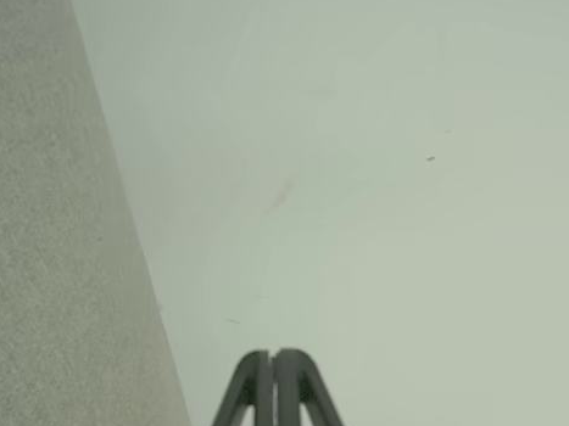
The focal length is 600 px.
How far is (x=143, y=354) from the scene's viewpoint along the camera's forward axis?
0.365 meters

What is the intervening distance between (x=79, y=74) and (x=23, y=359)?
0.608ft

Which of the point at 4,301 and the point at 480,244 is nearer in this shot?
the point at 4,301

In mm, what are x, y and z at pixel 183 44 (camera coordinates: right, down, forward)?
(-99, -161, 599)

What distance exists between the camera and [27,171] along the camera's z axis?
9.79 inches

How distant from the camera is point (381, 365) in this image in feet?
2.050

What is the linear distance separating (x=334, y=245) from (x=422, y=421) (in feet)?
0.747

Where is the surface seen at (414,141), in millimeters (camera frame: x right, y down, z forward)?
(116, -62, 561)

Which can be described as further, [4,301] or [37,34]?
[37,34]

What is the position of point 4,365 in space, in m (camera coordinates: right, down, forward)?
(-0.100, 0.054, 0.205)

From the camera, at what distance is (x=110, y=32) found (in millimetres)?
596

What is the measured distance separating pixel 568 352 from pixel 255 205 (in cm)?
34.8

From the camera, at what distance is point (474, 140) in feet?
1.822

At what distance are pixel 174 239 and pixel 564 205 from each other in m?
0.380

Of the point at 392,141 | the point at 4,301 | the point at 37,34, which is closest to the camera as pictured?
the point at 4,301

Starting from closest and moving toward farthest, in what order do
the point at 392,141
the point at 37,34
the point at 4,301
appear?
1. the point at 4,301
2. the point at 37,34
3. the point at 392,141

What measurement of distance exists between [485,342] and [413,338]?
0.233ft

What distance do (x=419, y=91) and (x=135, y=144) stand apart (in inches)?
11.55

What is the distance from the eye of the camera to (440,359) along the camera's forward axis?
614mm

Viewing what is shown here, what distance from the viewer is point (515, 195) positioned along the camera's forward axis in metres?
0.566

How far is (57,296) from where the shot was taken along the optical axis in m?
0.255

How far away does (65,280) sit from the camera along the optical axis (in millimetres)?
266
